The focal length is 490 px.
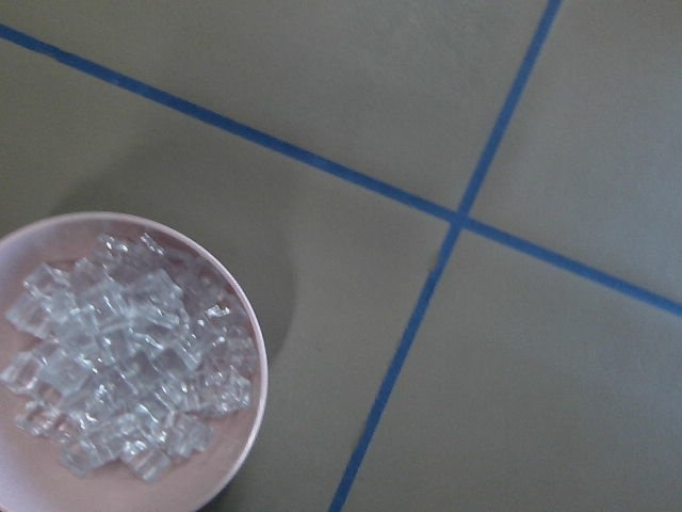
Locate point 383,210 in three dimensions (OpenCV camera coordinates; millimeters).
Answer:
(33, -35, 393)

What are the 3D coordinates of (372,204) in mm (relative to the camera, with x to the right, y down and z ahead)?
(24, -40, 393)

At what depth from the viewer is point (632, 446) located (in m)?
0.410

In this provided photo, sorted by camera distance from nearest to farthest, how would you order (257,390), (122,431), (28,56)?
(257,390) < (122,431) < (28,56)

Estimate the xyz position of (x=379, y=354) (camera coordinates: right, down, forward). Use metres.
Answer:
(0.030, 0.081, 0.399)

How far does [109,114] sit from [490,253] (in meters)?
0.320

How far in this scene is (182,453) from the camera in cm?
34.3

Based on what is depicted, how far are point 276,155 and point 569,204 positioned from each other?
23.9 centimetres

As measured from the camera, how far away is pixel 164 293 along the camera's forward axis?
33.5 cm

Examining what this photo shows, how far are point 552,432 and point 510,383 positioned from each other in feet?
0.180

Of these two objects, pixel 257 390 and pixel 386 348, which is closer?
pixel 257 390

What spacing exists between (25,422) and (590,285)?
17.15 inches

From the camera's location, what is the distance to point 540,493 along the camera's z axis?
0.409m

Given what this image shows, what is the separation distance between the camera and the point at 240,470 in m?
0.398

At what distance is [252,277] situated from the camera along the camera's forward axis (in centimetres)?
39.1

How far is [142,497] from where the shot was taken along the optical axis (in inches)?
13.03

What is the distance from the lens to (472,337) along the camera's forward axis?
40.1cm

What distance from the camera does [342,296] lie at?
0.395 m

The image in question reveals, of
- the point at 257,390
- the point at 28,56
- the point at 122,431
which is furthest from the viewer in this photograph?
the point at 28,56

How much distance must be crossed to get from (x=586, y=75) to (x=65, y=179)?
420 mm

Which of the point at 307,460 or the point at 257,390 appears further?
the point at 307,460

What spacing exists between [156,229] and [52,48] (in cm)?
20.2
